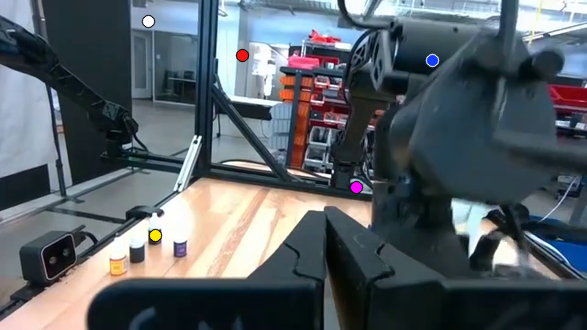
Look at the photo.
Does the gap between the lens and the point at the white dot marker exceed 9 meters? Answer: no
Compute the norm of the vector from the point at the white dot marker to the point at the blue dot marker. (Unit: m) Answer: 5.07 meters
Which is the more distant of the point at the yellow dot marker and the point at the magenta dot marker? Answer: the point at the magenta dot marker
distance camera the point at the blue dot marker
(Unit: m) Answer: 0.21 meters
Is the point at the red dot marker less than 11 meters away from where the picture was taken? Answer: yes
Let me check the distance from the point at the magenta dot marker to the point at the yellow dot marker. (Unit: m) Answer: 0.47 meters
